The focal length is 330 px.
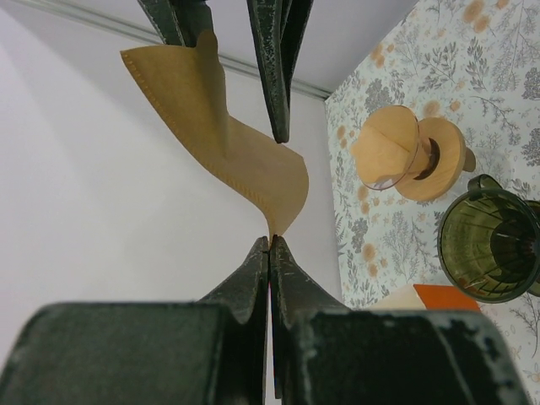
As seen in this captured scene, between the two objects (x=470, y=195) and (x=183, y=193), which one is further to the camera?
(x=183, y=193)

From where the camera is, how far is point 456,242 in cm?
34.8

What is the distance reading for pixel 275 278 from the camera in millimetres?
98

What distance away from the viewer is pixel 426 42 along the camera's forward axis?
2.248 ft

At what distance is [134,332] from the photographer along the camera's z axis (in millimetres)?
32

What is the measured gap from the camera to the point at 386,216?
2.352ft

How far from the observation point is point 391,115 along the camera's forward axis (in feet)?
1.448

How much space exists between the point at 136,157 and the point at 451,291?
26.12 inches

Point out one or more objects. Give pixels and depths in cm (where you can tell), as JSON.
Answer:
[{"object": "brown paper coffee filter", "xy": [228, 143], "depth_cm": 13.0}, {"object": "green ribbed glass carafe", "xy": [489, 245]}, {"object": "dripper", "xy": [391, 156], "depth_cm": 46.9}]

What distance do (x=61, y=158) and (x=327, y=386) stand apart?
2.545 feet

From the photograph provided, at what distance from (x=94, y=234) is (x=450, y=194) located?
0.667 metres

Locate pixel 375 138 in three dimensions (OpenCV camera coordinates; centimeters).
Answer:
(14.4, -9.3, 47.4)

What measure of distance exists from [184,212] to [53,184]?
255 mm

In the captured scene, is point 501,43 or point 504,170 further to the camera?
point 501,43

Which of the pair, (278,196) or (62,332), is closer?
(62,332)

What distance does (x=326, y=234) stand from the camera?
34.34 inches

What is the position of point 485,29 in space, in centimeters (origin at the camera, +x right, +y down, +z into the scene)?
(36.5, -30.2, 56.7)

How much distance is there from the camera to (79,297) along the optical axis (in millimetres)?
589
